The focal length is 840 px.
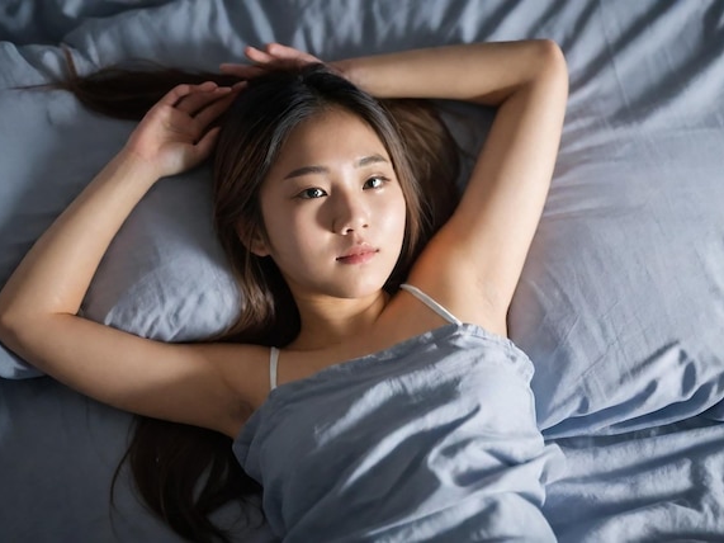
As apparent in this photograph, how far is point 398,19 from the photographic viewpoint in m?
1.45

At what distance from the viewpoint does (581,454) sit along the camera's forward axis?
49.2 inches

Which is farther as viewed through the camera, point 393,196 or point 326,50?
point 326,50

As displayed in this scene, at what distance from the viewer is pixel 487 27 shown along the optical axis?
144 centimetres

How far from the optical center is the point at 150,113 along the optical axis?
1334mm

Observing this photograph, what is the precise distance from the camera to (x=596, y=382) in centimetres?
122

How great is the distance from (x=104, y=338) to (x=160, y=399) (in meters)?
0.12

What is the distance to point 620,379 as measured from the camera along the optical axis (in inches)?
47.9

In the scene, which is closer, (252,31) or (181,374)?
(181,374)

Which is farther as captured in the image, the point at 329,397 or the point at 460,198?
the point at 460,198

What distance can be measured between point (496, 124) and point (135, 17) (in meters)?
0.66

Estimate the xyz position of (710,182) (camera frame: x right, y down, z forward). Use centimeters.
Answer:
(53, -14, 129)

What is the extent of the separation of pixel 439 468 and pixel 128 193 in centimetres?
62

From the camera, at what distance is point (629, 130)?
1347mm

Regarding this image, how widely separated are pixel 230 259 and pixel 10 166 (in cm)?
37

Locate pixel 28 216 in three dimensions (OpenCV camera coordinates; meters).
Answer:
(-0.52, -0.09, 1.30)

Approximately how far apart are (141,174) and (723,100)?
0.93 meters

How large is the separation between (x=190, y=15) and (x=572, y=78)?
665 mm

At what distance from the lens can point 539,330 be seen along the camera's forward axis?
4.07ft

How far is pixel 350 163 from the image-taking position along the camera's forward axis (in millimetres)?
1189

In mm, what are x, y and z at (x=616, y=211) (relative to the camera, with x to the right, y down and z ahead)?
(387, -91, 1280)
